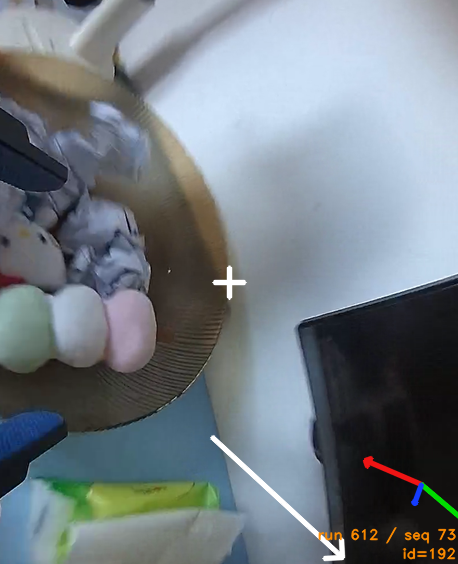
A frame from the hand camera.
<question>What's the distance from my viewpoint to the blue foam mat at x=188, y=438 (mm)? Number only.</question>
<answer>299</answer>
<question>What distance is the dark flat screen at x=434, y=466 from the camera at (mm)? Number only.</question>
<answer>129</answer>
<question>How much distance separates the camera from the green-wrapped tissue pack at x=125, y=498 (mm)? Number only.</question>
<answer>183</answer>
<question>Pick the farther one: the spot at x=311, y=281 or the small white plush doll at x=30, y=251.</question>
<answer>spot at x=311, y=281</answer>
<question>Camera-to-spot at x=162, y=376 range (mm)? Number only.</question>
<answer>218</answer>
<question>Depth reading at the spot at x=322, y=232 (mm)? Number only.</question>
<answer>260</answer>
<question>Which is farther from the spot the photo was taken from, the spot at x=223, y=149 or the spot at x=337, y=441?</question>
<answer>spot at x=223, y=149</answer>
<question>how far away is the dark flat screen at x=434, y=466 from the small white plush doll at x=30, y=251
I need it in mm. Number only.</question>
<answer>243</answer>
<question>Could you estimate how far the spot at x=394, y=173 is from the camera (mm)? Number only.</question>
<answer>223</answer>
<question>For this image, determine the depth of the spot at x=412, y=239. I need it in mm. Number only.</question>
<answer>217</answer>
